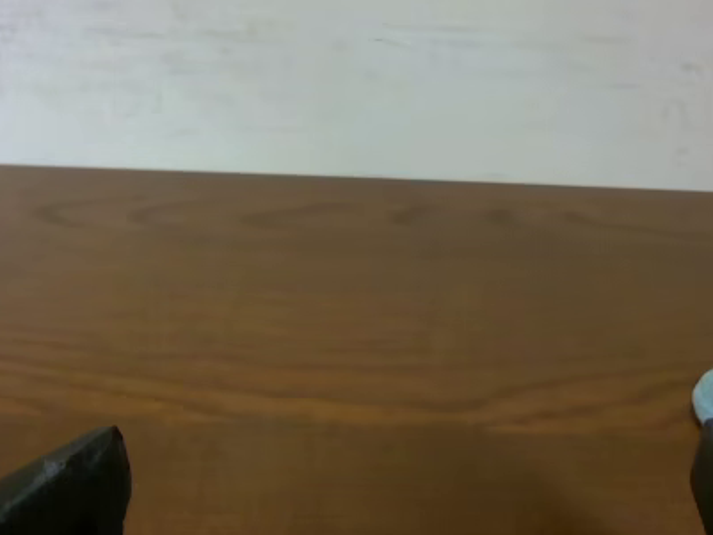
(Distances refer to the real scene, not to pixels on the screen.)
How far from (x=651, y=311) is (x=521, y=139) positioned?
0.241 meters

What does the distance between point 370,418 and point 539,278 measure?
7.81 inches

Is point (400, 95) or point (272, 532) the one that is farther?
point (400, 95)

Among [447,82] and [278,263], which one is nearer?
[278,263]

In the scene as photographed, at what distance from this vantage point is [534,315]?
0.406 meters

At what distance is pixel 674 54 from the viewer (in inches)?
20.59

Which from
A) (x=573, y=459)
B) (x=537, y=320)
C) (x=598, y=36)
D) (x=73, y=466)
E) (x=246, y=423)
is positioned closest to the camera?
(x=73, y=466)

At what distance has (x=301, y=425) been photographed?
1.059 ft

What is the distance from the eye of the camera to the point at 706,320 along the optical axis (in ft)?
1.304

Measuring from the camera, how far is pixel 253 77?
571mm

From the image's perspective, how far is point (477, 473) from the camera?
293mm

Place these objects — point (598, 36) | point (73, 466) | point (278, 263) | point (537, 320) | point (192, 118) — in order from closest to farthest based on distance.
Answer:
point (73, 466) < point (537, 320) < point (278, 263) < point (598, 36) < point (192, 118)

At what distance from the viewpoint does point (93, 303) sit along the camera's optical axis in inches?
16.73

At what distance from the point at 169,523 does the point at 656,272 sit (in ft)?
1.297

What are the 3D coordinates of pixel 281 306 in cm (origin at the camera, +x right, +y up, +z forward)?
(-5.2, -2.8, 41.8)

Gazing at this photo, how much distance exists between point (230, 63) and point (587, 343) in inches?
16.44

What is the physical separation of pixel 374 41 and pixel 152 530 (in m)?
0.444

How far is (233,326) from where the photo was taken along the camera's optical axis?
0.400 metres

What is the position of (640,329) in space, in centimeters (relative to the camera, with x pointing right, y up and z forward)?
(20.1, -4.4, 39.1)

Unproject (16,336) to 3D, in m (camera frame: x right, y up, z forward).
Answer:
(-0.219, -0.045, 0.393)

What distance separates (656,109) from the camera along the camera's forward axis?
55.0 cm

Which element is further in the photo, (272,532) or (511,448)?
(511,448)

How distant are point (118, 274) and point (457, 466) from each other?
29.9cm
